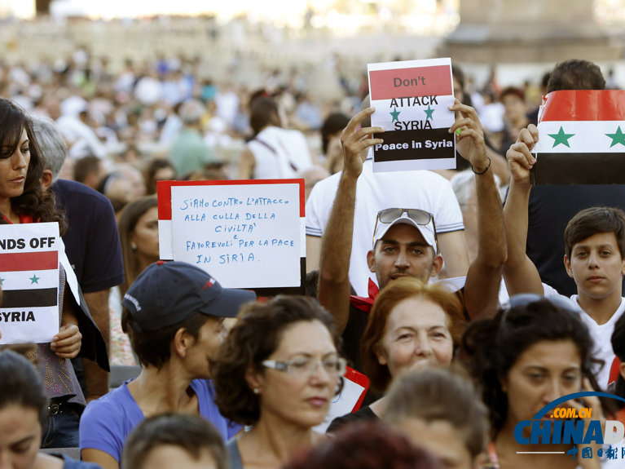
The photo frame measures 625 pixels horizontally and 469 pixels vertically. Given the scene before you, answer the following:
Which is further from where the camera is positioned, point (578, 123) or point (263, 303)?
point (578, 123)

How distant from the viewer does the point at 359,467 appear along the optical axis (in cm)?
439

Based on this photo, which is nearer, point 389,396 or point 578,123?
point 389,396

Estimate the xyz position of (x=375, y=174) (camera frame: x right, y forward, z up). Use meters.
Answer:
(0.32, 11.95, 0.31)

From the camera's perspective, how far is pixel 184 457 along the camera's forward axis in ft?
21.9

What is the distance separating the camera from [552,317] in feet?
25.3

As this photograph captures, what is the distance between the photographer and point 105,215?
1089cm

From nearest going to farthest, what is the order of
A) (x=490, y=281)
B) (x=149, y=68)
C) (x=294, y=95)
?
1. (x=490, y=281)
2. (x=294, y=95)
3. (x=149, y=68)

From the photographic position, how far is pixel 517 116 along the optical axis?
84.1 feet

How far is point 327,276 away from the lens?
9813 millimetres

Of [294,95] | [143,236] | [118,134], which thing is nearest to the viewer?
[143,236]

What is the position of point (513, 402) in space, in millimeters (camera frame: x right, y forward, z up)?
(655, 7685, -546)

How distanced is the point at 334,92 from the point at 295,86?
30.2 feet

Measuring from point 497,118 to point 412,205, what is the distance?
2503cm

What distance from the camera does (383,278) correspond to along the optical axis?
407 inches

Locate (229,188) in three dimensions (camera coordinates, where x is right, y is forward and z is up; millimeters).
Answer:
(-380, 10780, 212)

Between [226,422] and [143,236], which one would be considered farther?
[143,236]

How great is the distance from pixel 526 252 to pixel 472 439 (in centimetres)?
622

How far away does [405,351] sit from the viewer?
862cm

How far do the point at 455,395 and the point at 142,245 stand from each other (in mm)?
8024

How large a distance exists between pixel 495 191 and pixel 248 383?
234cm

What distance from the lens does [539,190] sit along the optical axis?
12.4 metres

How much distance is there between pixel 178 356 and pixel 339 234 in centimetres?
146
